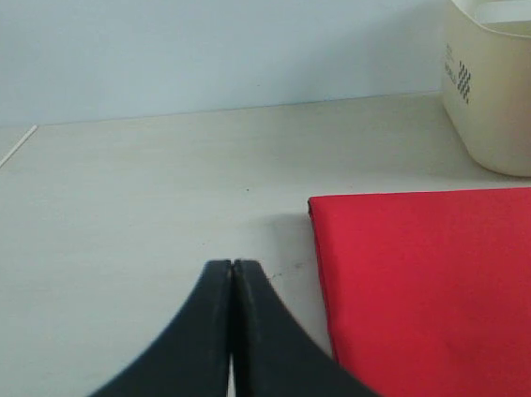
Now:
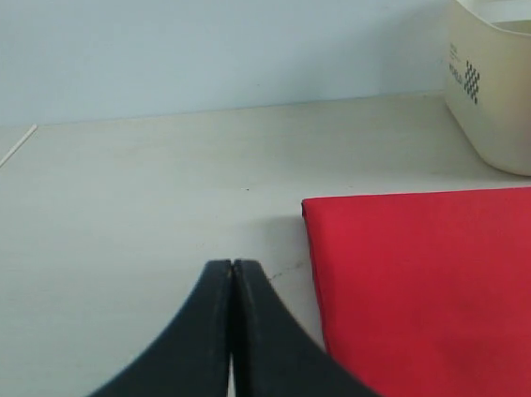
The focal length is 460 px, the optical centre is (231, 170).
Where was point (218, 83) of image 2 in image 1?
[216, 84]
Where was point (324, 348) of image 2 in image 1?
[327, 347]
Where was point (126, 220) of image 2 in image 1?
[128, 221]
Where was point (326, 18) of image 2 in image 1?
[323, 19]
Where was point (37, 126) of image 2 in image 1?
[35, 128]
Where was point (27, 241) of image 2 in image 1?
[30, 242]
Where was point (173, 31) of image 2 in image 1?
[172, 32]
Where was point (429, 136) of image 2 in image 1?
[426, 135]
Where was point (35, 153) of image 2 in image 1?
[34, 154]
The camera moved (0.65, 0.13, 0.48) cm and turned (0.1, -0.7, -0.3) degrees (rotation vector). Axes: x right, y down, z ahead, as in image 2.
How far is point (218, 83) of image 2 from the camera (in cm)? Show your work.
In image 1: (216, 84)
Lens distortion: small
Corrected for the turn = (216, 84) rotated by (-0.1, 0.7, 0.3) degrees = (222, 85)
Shift in x = 222 - 218 = 4 px, too small to triangulate
Estimated depth: about 66.9 cm
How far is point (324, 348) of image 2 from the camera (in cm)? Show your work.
In image 1: (327, 347)
Lens distortion: small
Corrected for the turn = (327, 347) rotated by (-0.1, 0.7, 0.3) degrees = (332, 349)
Shift in x = 332 - 324 = 8 px, too small to triangulate
Estimated depth: about 31.9 cm
